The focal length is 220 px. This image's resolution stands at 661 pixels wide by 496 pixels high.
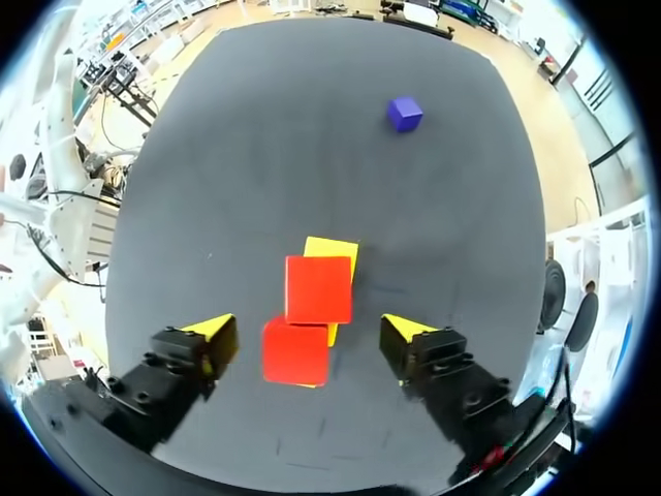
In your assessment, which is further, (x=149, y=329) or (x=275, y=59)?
(x=275, y=59)

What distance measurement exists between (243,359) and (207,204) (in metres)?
0.18

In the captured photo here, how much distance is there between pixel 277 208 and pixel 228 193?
6.4 cm

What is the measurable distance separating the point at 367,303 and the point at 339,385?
0.313 ft

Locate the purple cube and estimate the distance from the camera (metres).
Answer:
(404, 112), 0.202 metres

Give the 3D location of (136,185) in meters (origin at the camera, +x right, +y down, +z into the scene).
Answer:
(-0.289, -0.089, 0.258)

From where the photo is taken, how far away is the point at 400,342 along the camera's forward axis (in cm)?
8.6

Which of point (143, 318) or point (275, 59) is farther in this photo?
point (275, 59)

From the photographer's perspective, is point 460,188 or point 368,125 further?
point 368,125

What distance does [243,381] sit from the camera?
0.655ft

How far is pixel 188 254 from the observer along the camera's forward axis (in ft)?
0.75

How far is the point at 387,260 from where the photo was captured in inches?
8.20

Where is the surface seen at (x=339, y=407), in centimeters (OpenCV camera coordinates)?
(2.6, 18.3, 18.6)

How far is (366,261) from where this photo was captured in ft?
0.69

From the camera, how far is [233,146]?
246 millimetres

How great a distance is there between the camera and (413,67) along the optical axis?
9.70 inches

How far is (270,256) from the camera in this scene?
0.720ft

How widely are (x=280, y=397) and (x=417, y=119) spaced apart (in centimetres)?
35.6
